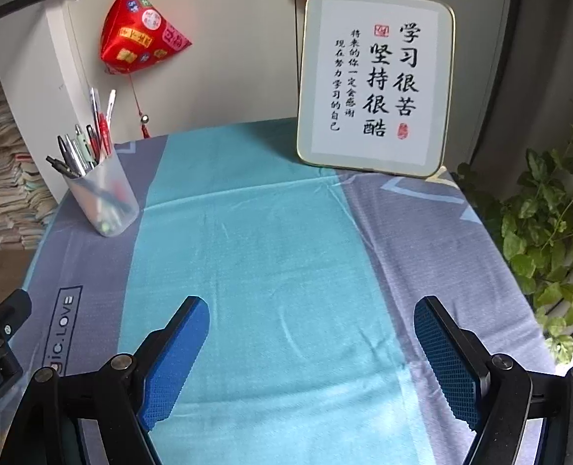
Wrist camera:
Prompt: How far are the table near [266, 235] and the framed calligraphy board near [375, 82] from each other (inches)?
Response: 9.1 in

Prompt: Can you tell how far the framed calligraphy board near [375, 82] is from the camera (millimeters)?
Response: 335 mm

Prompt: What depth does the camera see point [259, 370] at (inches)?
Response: 9.0 in

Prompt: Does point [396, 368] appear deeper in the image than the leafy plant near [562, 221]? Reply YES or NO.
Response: NO

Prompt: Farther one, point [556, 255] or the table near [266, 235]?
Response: Point [556, 255]

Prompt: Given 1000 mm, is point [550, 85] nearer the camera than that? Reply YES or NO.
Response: YES

